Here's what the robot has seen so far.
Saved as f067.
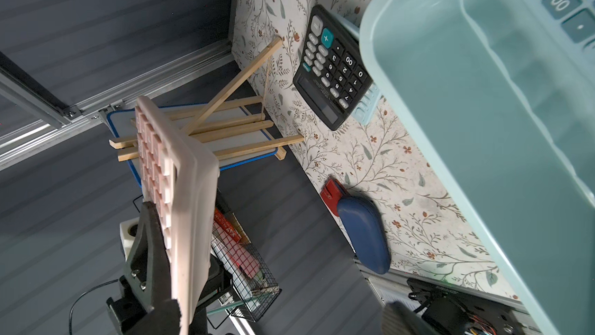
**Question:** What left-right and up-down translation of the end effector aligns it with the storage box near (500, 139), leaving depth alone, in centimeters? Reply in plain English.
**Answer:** Aligning the claw with the storage box near (500, 139) in the gripper frame takes 17.2 cm right and 3.2 cm up.

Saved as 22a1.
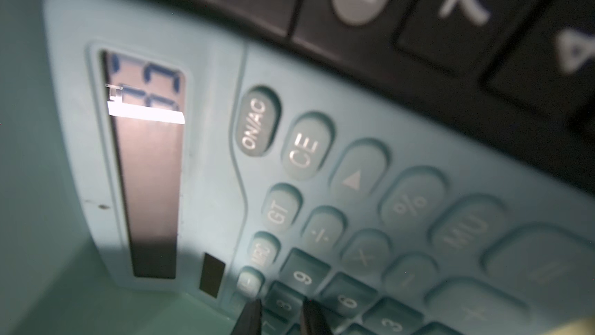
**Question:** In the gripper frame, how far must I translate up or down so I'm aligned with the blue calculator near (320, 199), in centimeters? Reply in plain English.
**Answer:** In the tool frame, the up-or-down offset from the tool line to the blue calculator near (320, 199) is 5.3 cm up.

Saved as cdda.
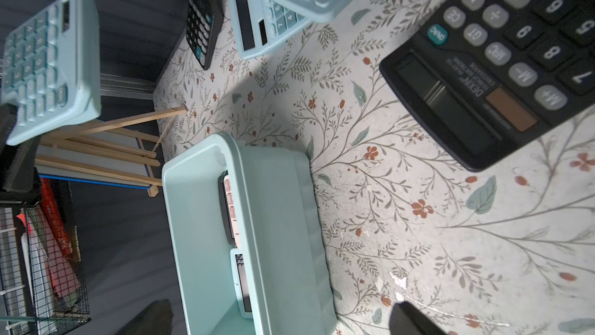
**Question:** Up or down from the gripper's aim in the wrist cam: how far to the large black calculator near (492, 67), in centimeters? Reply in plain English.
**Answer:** In the eye-in-hand camera, the up/down gap between the gripper's aim and the large black calculator near (492, 67) is 8.1 cm up.

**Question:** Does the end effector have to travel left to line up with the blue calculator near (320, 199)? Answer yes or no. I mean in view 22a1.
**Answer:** no

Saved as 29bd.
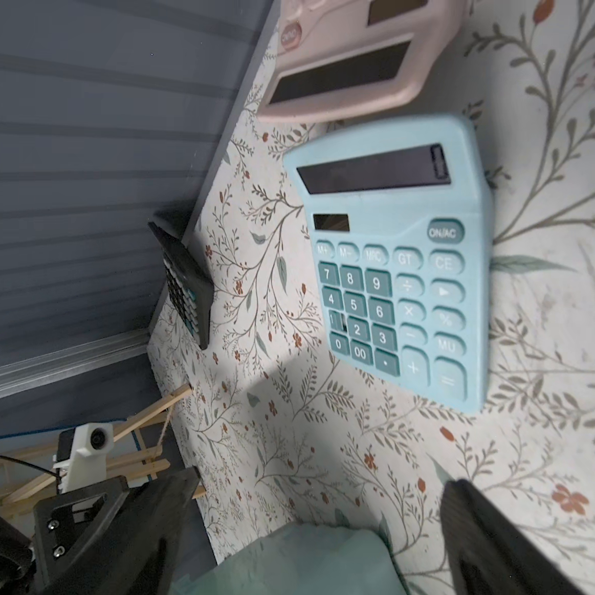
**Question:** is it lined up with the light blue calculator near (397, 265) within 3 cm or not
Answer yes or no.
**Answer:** no

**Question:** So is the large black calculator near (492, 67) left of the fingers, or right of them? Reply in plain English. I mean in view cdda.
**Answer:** To line up with the large black calculator near (492, 67), the gripper must shift right.

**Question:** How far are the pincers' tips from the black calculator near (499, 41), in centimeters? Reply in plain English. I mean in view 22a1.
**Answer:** Distance from the claw tips to the black calculator near (499, 41) is estimated at 10.0 cm.

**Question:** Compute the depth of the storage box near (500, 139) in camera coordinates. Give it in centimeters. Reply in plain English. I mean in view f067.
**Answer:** The camera is separated from the storage box near (500, 139) by 18.6 cm.

